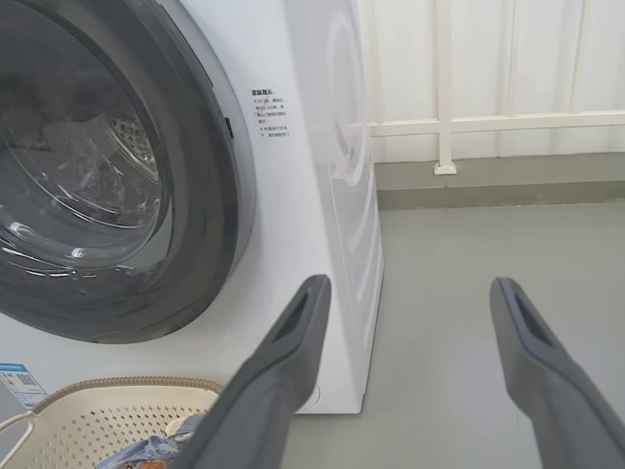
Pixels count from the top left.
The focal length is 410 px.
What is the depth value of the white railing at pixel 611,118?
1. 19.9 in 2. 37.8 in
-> 2
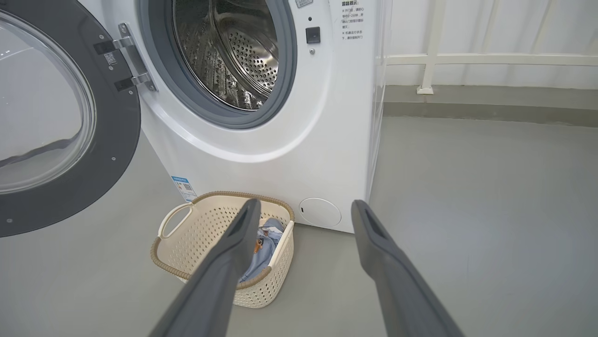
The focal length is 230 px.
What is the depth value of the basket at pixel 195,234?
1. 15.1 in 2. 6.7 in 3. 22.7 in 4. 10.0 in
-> 3
